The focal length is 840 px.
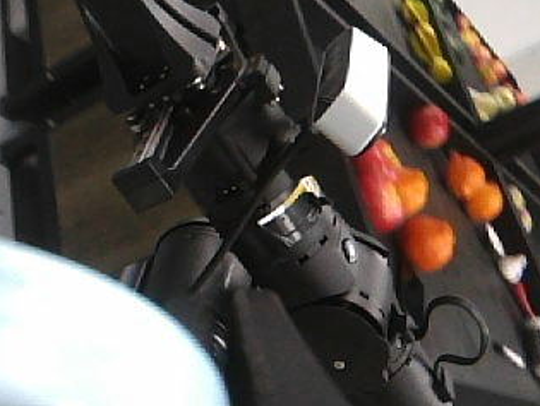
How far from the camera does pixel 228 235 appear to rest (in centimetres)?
41.1

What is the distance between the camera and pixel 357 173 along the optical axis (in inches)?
54.50

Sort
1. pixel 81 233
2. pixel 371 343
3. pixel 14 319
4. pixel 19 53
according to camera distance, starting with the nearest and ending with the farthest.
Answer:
1. pixel 14 319
2. pixel 371 343
3. pixel 81 233
4. pixel 19 53

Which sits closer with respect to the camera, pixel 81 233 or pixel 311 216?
pixel 311 216

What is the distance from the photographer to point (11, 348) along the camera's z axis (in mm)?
70

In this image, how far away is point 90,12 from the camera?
37.7 cm

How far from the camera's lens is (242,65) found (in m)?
0.401

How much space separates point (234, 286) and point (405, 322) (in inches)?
3.87

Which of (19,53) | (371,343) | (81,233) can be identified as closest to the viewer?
(371,343)

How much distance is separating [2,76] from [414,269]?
104.5cm

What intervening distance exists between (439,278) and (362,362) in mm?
1295

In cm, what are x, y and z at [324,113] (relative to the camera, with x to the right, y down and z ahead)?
(2.4, -3.9, 37.1)

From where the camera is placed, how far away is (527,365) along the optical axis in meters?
2.028

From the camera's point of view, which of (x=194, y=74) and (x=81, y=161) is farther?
(x=81, y=161)

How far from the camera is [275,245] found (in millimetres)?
420

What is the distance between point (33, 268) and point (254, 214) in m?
0.337

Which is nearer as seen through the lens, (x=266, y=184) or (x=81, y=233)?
(x=266, y=184)

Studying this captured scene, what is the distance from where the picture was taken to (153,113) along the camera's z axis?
38.4cm

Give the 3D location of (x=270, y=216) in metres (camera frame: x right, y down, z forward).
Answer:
(0.000, 0.007, 0.415)

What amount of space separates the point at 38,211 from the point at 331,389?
1715mm

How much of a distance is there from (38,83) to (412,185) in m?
0.874

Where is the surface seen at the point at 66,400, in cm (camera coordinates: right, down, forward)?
(-1.7, 1.7, 7.3)

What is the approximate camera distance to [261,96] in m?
0.400
